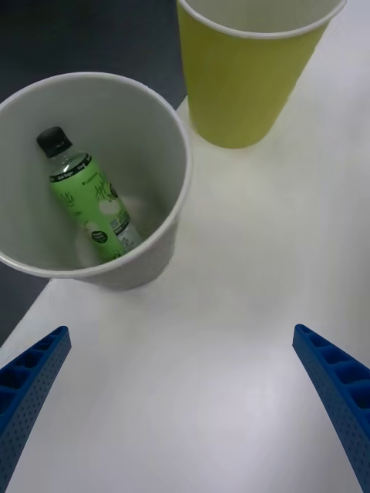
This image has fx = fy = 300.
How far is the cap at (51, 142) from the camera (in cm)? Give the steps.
Actual span ≈ 2.9 cm
Edge pixels: (42, 149), (64, 134)
Span in pixels = √((64 - 42)² + (149 - 134)²) = 27 px
Depth = focal length · actual span / span in pixels = 300 · 2.9 / 27 = 32.2 cm
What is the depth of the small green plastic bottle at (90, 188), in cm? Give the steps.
Actual span ≈ 5.8 cm
Edge pixels: (64, 206), (106, 178)
Span in pixels = √((106 - 64)² + (206 - 178)²) = 50 px
Depth = focal length · actual span / span in pixels = 300 · 5.8 / 50 = 34.8 cm
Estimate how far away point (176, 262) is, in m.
0.478
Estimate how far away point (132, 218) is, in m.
0.495
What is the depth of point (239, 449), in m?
0.402
